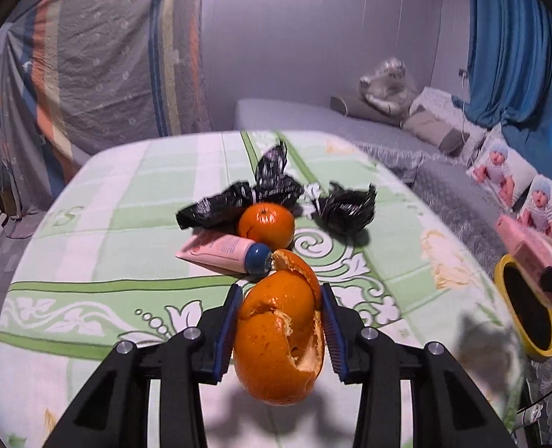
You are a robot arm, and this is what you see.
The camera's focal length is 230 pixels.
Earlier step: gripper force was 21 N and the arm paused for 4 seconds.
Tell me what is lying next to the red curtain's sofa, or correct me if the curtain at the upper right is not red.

The curtain at the upper right is blue, not red.

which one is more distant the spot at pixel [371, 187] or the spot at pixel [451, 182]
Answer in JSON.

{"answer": "spot at pixel [451, 182]"}

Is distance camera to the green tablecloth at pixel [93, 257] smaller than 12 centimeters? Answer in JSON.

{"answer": false}

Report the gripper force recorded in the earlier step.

21 N

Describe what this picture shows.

A black gripper holds an orange item over a table with a green-and-white floral cover, where a pink tube, another round orange item and crumpled black pieces lie, with grey seating behind.

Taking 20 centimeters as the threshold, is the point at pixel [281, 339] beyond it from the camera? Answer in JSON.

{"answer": false}

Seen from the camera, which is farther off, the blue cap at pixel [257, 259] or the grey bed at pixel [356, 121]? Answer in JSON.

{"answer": "grey bed"}

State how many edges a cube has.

A cube has twelve edges.

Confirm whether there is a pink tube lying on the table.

Yes, there is.

